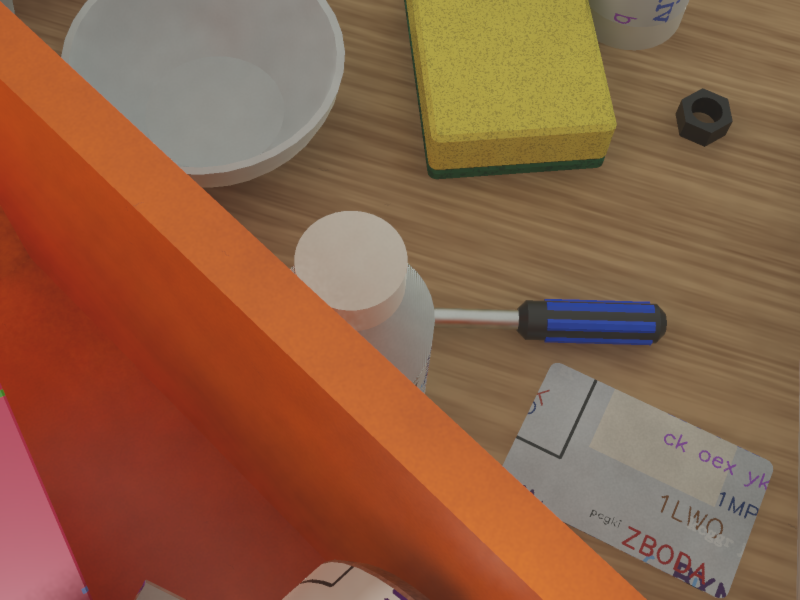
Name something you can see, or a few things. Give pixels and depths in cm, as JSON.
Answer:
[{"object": "card", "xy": [640, 478], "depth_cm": 38.4}, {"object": "bowl", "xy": [214, 77], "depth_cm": 45.1}]

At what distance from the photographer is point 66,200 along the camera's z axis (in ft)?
0.93

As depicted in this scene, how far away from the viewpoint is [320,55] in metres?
0.43

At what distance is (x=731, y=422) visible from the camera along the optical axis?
1.297 ft

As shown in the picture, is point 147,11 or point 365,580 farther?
point 147,11

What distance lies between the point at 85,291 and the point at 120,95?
0.11m

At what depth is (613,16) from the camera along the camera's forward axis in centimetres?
45.4

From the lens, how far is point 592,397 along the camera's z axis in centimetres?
39.7

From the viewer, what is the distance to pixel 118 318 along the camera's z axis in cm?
35.0

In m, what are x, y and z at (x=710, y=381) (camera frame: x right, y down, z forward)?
(0.114, 0.030, 0.402)

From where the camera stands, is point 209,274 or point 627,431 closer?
point 209,274

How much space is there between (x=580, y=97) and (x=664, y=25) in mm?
67

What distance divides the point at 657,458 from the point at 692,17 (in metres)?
0.20

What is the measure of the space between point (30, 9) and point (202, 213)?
0.28 m

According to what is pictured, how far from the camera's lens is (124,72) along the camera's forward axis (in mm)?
439

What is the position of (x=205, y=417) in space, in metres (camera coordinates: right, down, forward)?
(-0.063, 0.038, 0.353)

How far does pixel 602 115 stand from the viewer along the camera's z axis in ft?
1.37

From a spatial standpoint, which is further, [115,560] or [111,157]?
[115,560]
